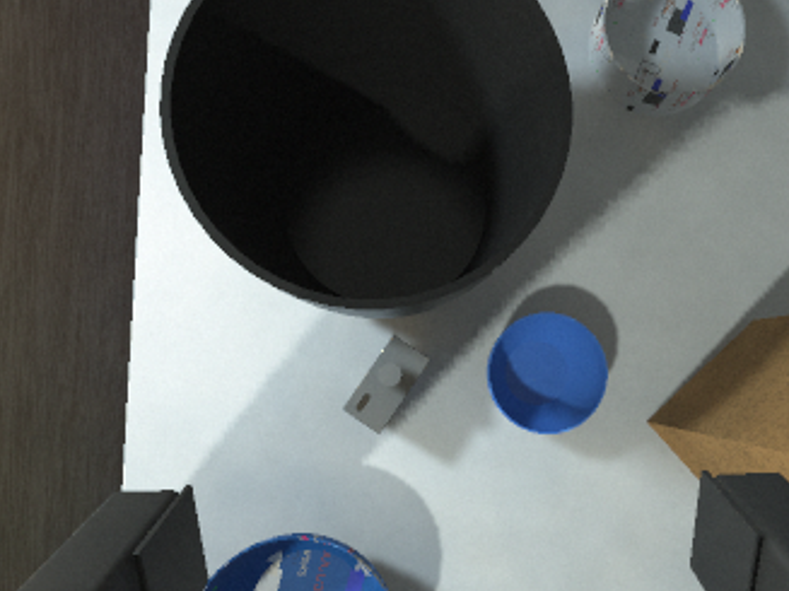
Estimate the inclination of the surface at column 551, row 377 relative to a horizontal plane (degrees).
about 0 degrees

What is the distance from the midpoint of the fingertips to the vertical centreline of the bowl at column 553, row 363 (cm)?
about 9 cm

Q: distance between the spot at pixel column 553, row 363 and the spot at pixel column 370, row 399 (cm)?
about 15 cm

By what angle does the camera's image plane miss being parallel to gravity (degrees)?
about 82 degrees

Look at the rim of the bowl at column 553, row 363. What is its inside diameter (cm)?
about 8 cm

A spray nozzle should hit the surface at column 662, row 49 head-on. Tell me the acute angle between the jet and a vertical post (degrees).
about 0 degrees

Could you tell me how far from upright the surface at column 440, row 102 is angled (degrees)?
about 10 degrees

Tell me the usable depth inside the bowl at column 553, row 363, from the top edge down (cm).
about 4 cm

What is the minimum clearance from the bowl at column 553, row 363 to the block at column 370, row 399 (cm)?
about 4 cm

